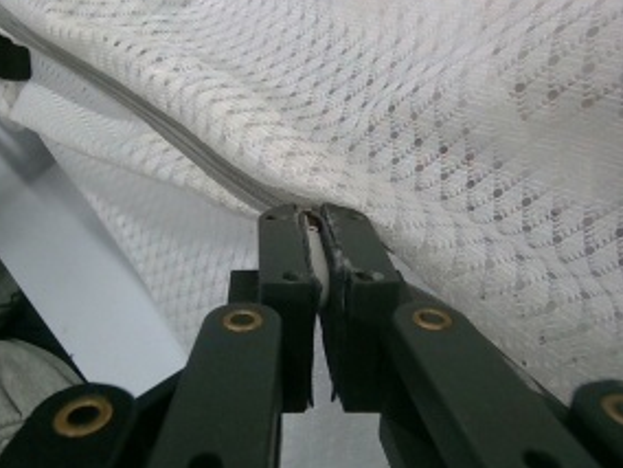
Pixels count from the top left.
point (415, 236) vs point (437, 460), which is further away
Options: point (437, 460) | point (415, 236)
point (415, 236)
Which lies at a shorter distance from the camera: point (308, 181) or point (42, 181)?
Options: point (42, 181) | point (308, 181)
point (308, 181)
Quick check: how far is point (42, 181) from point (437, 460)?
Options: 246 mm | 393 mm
393 mm
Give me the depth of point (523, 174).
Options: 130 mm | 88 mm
130 mm
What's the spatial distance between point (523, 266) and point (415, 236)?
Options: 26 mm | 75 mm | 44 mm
26 mm
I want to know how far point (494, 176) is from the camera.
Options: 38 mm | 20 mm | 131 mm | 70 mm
131 mm
